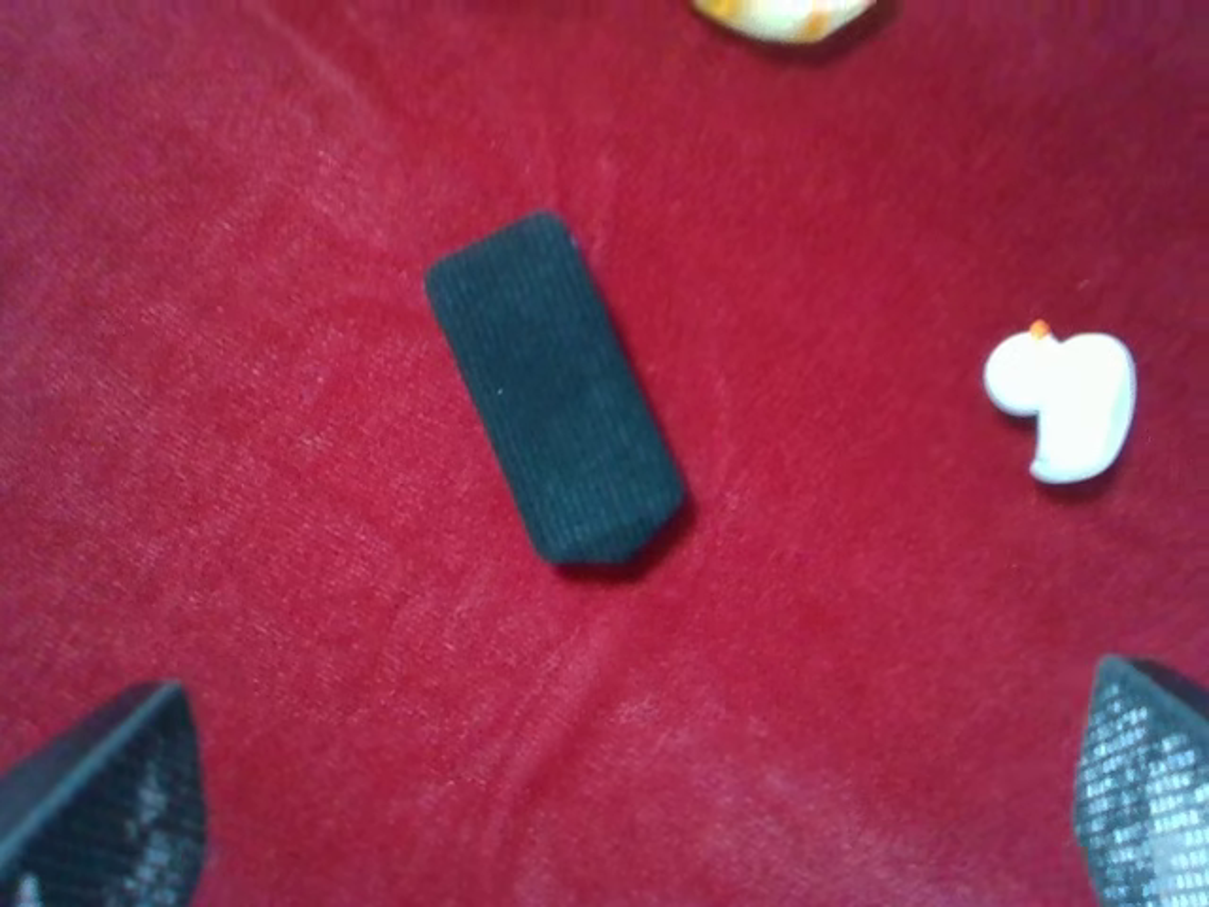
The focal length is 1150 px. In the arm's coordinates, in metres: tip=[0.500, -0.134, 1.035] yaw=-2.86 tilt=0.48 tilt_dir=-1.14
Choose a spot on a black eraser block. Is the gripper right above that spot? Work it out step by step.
Black eraser block: pixel (580, 452)
Spot straight below the gripper: (648, 604)
Offset right in the image: about -0.023 m
Offset up in the image: about 0.053 m
Image right, in the arm's axes = (cos(yaw), sin(yaw)) = (cos(-2.86), sin(-2.86)) = (-0.961, -0.278)
Image up, in the arm's axes = (-sin(yaw), cos(yaw)) = (0.278, -0.961)
Move = offset right * image right + offset up * image up = -0.023 * (-0.961, -0.278) + 0.053 * (0.278, -0.961) = (0.037, -0.045) m
New position = tip + move = (0.500, -0.134) + (0.037, -0.045) = (0.537, -0.179) m
Distance to move = sqrt(0.037^2 + (-0.045)^2) = 0.058 m
Lined up (within 0.02 m)? 0.058 >= 0.02, so no
